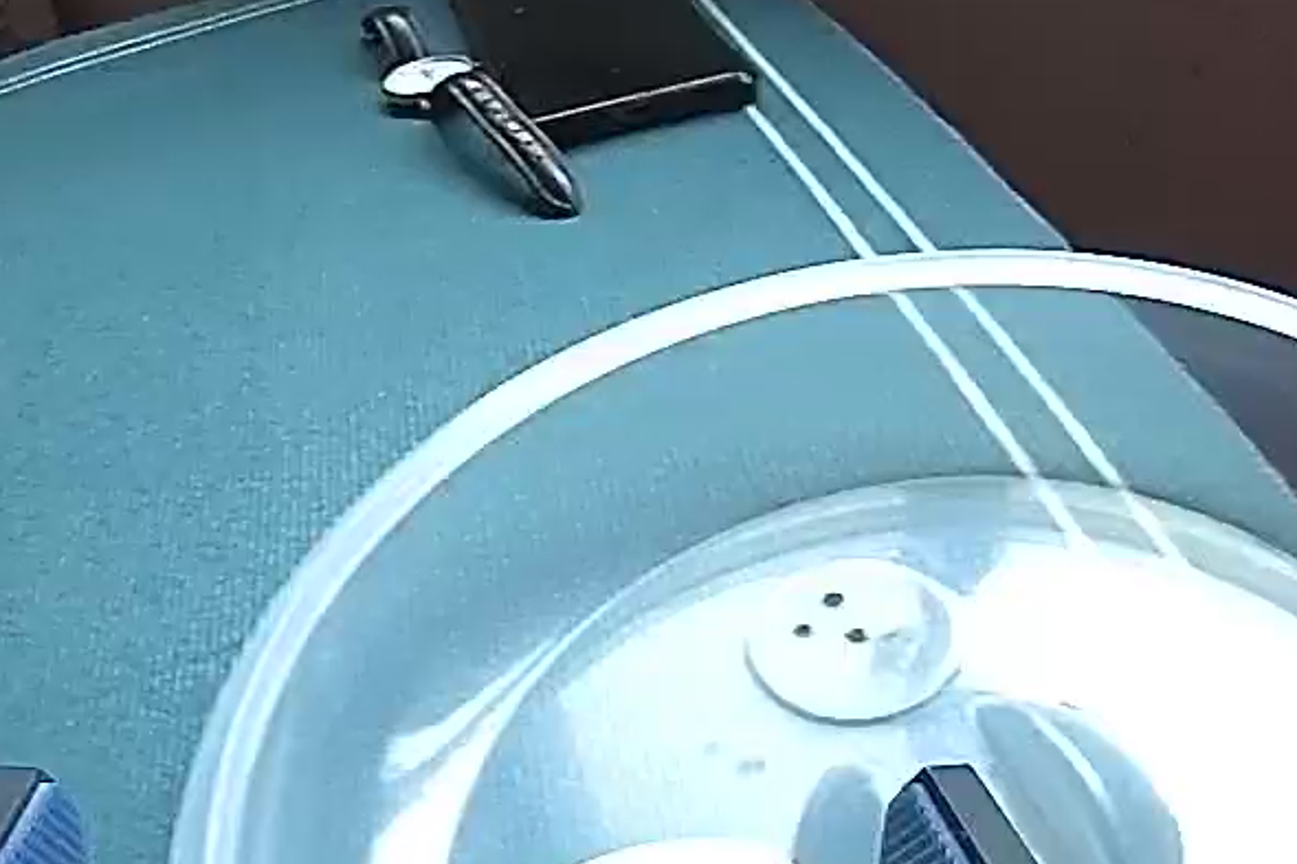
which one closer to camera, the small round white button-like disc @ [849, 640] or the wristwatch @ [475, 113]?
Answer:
That would be the small round white button-like disc.
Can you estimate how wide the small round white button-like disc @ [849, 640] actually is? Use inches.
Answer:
Approximately 1.4 in.
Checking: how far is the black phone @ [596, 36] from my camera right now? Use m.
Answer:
Around 0.432 m.
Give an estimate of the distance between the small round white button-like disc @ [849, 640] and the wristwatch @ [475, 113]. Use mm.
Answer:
Roughly 219 mm in a straight line.
